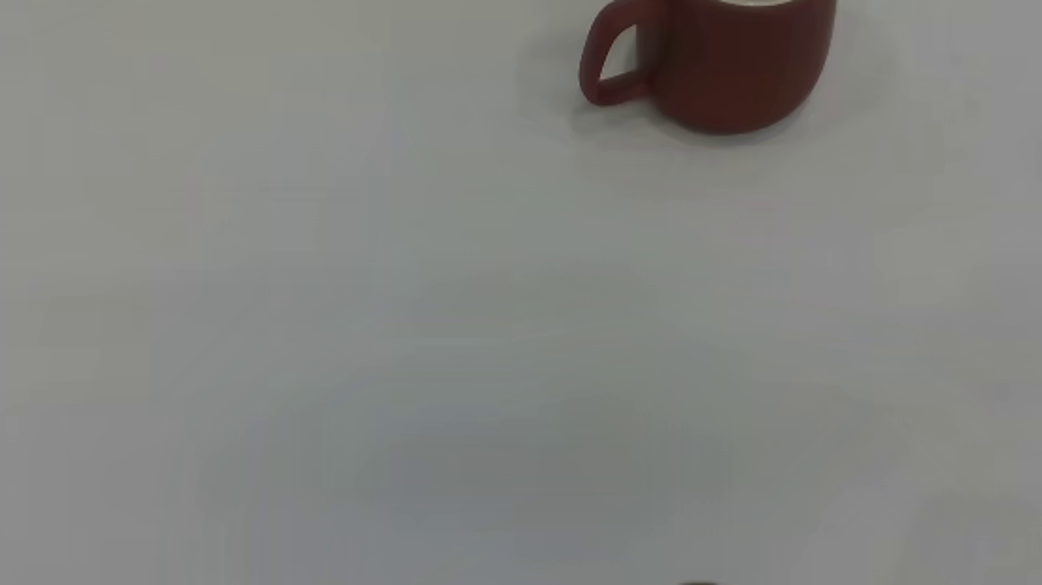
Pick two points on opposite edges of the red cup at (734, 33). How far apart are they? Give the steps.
True size ≈ 11.2 cm
Endpoints: (589, 33), (831, 33)
Size in the image = 831 − 589 = 242 px
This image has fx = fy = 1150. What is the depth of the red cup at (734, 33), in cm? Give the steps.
Distance = focal length × true size / size in the image = 1150 × 11.2 / 242 = 53.2 cm
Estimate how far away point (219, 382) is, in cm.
52.3
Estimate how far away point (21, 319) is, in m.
0.540
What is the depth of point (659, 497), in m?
0.494
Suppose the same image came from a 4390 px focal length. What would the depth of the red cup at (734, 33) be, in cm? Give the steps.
Distance = focal length × true size / size in the image = 4390 × 11.2 / 242 = 203.2 cm
